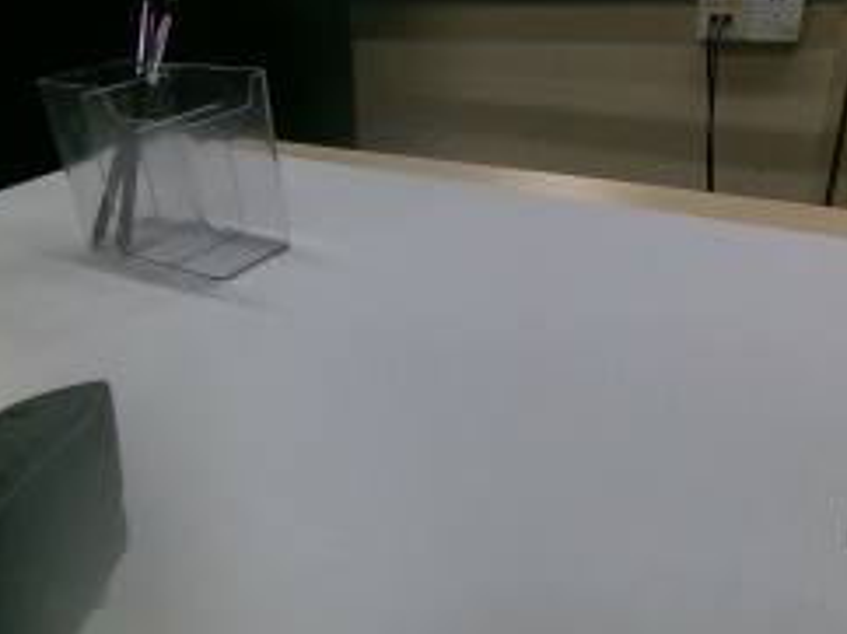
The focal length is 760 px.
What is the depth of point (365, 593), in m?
0.22
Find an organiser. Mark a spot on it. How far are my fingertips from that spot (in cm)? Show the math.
Where the fingertips would meet: pixel (479, 400), depth: about 11.2 cm
Organiser: pixel (166, 141), depth: about 38.2 cm
Forward = object depth - fingertip depth = 38.2 - 11.2 = 27.0 cm
Right of the fingertips: about -13.6 cm
Down from the fingertips: about -11.4 cm
Distance = sqrt(forward^2 + right^2 + down^2) = sqrt(27.0^2 + (-13.6)^2 + (-11.4)^2) = 32.3 cm
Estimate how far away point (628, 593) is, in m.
0.21
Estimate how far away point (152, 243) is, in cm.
43.0
